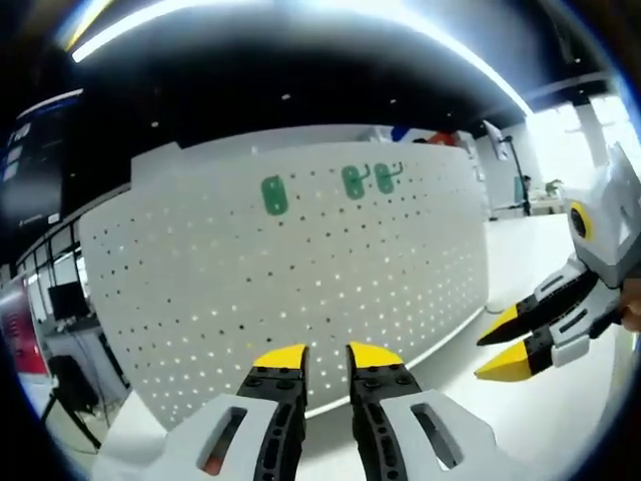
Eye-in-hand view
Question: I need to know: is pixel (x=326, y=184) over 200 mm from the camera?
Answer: Yep

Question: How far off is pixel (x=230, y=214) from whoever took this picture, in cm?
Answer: The camera is 22.0 cm from pixel (x=230, y=214).

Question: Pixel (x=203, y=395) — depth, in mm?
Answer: Roughly 200 mm from the viewpoint.

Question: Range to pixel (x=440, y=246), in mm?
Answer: Maybe 324 mm.

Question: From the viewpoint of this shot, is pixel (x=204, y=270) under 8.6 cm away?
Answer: Nope

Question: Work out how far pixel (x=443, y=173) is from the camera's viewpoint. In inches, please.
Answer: Around 13.0 in.

